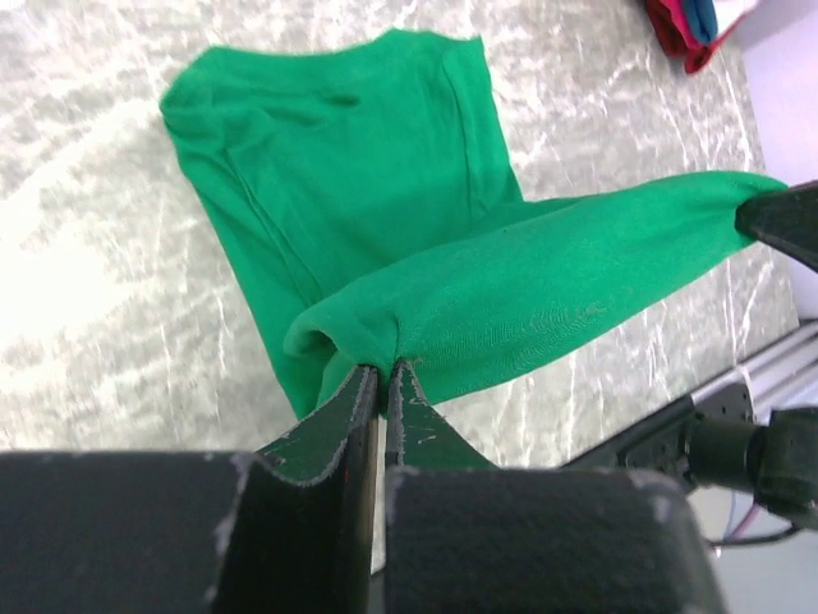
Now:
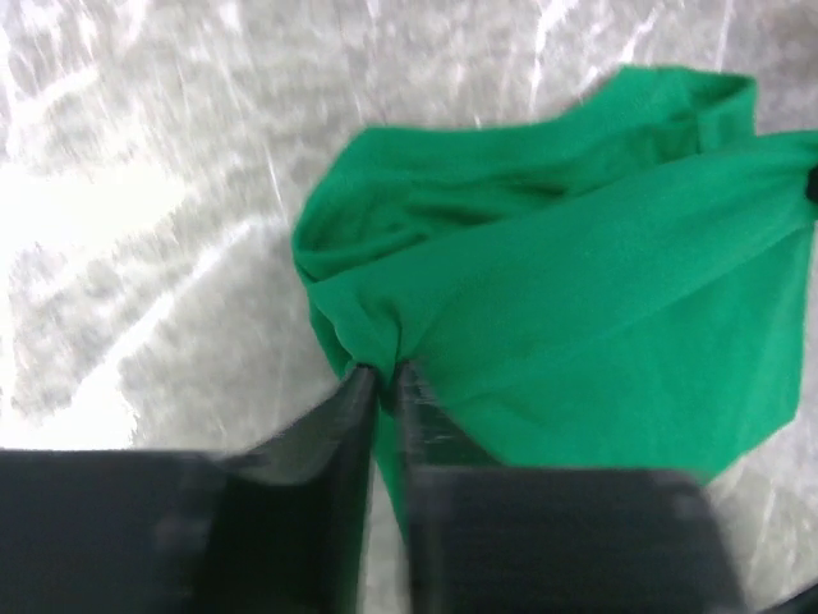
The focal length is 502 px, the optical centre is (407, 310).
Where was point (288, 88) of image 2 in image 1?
[158, 23]
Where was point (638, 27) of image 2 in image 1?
[404, 8]
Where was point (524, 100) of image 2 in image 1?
[328, 45]
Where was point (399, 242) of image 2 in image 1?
[239, 116]
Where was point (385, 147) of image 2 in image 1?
[228, 61]
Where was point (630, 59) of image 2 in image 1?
[402, 26]
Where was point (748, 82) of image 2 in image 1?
[479, 39]
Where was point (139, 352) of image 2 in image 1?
[52, 184]
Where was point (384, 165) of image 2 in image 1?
[227, 71]
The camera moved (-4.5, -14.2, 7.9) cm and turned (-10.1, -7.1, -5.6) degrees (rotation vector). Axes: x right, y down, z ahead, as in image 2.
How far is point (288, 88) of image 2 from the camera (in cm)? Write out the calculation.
Same point in image 1: (158, 23)
Lens distortion: small
Without the rotation = (158, 23) rotated by (10.1, 7.1, 5.6) degrees = (240, -112)
Shift in y = -112 − 88 = -200 px
Pixels from centre = -112 − 310 = -422 px
Depth = (focal length × move down − pixels from centre × move ahead) ÷ shift = (502 × (-14.2) − (-422) × 7.9) ÷ (-200) = (-7128.4 − (-3333.8)) ÷ (-200) = -3794.6 ÷ (-200) = 19.0 cm
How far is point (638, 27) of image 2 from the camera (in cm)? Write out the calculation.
Same point in image 1: (404, 8)
Lens distortion: small
Without the rotation = (404, 8) rotated by (10.1, 7.1, 5.6) degrees = (509, -128)
Shift in y = -128 − 27 = -155 px
Pixels from centre = -128 − 310 = -438 px
Depth = (focal length × move down − pixels from centre × move ahead) ÷ shift = (502 × (-14.2) − (-438) × 7.9) ÷ (-155) = (-7128.4 − (-3460.2)) ÷ (-155) = -3668.2 ÷ (-155) = 23.7 cm
